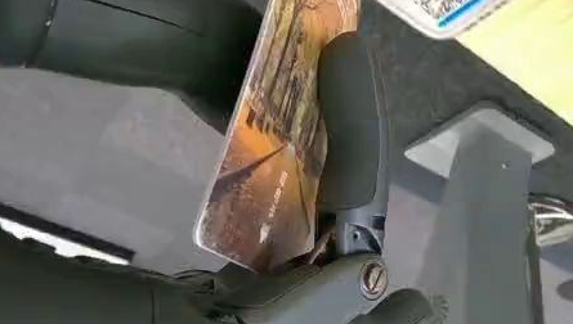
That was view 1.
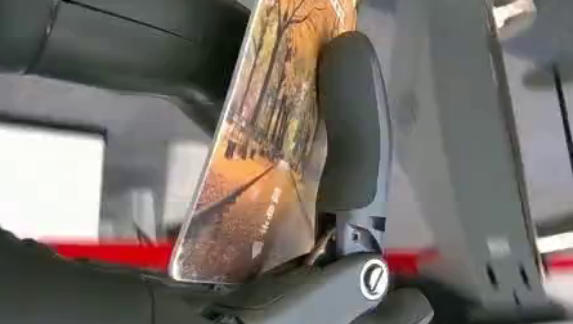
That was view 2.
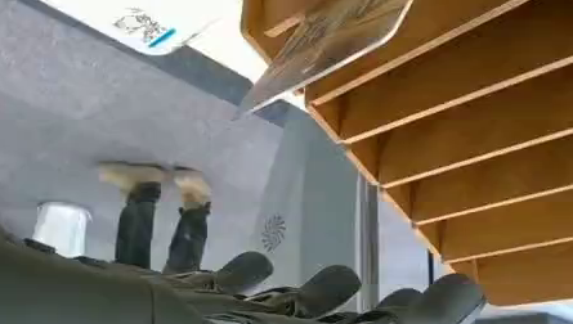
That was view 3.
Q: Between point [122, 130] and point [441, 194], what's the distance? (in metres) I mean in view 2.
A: 1.90 m
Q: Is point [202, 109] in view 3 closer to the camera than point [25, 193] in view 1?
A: yes
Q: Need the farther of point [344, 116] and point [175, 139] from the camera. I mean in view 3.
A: point [175, 139]
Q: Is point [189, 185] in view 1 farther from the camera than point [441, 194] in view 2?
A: yes
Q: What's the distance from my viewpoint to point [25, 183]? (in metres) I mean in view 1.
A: 2.27 m
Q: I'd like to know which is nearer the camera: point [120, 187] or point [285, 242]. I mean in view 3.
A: point [285, 242]
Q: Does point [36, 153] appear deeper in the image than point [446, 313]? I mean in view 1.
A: yes
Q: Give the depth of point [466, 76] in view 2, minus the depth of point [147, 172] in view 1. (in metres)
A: -0.75 m
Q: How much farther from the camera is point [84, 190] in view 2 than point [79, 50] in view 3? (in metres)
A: 0.97 m
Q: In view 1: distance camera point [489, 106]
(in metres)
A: 1.35 m
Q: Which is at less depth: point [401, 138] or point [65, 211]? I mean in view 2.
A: point [401, 138]
